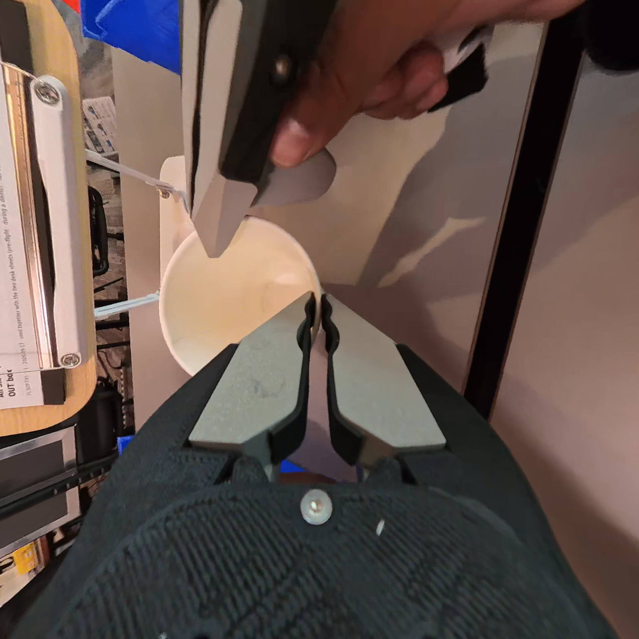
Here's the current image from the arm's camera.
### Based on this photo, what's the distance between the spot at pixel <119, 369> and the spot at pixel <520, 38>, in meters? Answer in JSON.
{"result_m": 3.313}

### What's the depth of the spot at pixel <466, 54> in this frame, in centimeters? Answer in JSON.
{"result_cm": 11.3}

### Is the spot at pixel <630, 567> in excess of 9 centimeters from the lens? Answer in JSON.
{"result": true}

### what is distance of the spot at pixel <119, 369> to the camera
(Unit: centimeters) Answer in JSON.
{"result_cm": 264.5}

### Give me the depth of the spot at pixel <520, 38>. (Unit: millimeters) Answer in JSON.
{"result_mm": 151}

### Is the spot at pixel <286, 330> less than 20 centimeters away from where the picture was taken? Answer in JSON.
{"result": true}

